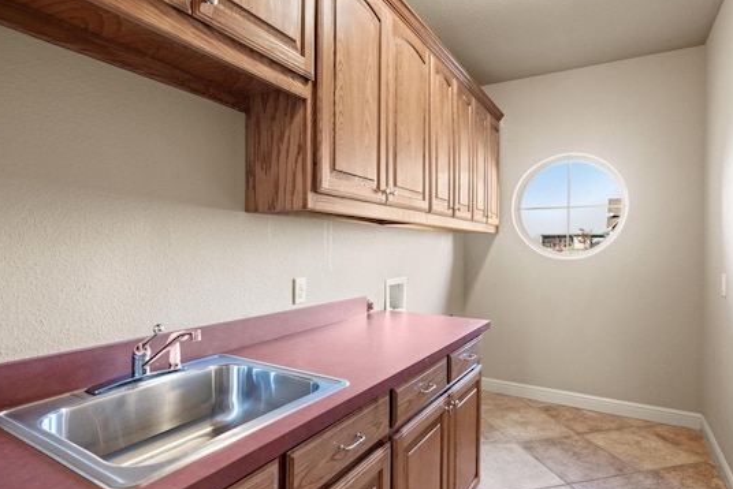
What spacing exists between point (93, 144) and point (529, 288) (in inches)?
123

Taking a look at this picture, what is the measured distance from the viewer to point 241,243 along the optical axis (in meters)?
1.56

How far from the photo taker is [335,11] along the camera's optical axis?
145cm

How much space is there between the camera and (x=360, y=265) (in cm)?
224

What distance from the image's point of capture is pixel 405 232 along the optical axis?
2723 millimetres

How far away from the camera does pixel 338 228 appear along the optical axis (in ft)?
6.82

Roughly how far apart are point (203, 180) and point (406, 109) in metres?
0.96

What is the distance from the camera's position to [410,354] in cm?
142

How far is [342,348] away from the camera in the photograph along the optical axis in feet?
4.90

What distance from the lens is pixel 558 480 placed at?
221 cm

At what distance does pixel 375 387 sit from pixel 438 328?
816mm

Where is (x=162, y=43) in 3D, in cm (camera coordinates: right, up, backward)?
(-51, 51, -107)

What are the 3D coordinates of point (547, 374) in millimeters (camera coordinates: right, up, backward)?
(1470, -1059, -3316)

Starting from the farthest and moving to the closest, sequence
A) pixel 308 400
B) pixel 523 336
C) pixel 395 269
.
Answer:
1. pixel 523 336
2. pixel 395 269
3. pixel 308 400

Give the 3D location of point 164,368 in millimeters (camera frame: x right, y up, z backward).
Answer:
(-596, -367, -1239)

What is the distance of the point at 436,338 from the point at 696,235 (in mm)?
2348

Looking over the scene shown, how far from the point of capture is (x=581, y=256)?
3191 mm

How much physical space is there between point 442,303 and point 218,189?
221 centimetres

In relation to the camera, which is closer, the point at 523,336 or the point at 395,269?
the point at 395,269

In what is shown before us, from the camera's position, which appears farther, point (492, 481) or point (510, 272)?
point (510, 272)

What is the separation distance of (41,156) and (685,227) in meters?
3.53

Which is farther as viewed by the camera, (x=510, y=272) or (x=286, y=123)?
(x=510, y=272)

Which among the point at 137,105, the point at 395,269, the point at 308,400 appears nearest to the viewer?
the point at 308,400
